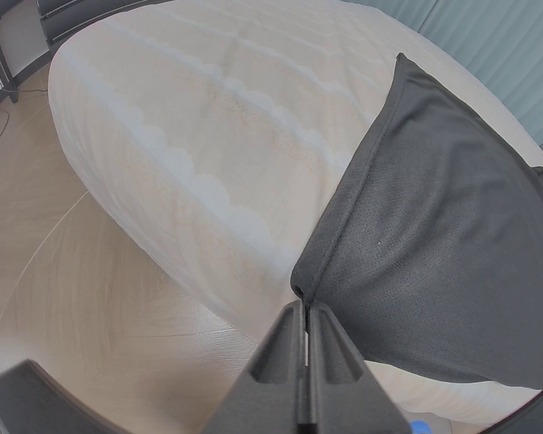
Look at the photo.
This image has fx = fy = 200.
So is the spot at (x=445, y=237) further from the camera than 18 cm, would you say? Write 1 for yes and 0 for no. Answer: 0
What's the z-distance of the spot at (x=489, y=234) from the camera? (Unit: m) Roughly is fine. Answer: about 0.12 m
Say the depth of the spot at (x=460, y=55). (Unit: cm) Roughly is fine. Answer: about 68 cm
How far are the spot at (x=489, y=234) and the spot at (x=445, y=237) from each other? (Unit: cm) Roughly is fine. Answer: about 7 cm
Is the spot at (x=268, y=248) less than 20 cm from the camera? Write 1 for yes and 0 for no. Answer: 1
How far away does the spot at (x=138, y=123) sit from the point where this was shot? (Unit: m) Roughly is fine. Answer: about 0.12 m
